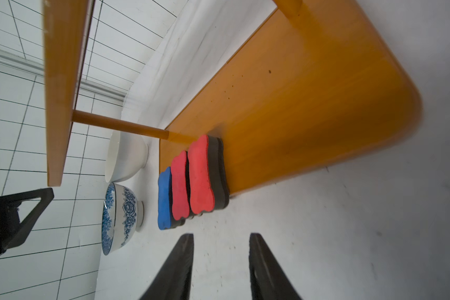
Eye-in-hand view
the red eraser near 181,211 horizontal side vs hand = left
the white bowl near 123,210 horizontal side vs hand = left
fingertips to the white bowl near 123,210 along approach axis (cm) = 18
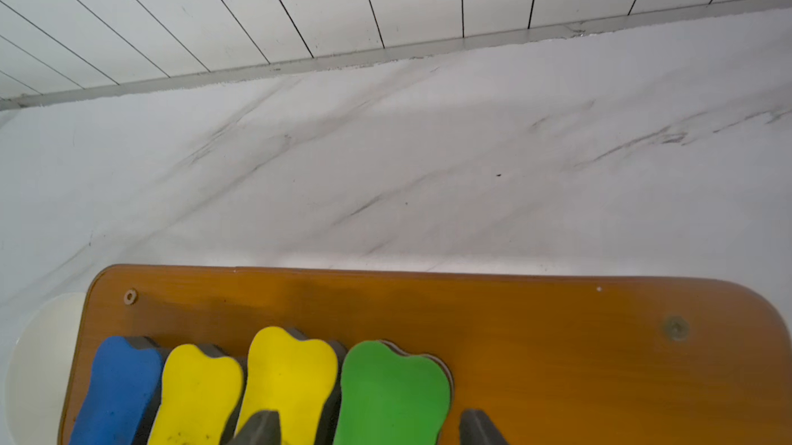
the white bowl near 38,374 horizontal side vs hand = left
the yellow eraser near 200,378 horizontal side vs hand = left
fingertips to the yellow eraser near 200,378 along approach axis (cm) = 5
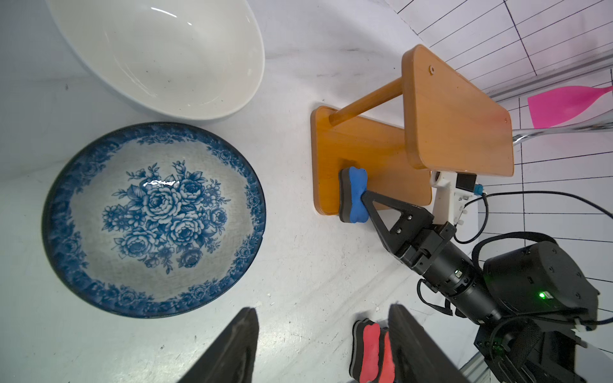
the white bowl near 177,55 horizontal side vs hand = left
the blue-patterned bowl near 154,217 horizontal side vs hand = left
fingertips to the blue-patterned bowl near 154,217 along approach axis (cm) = 8
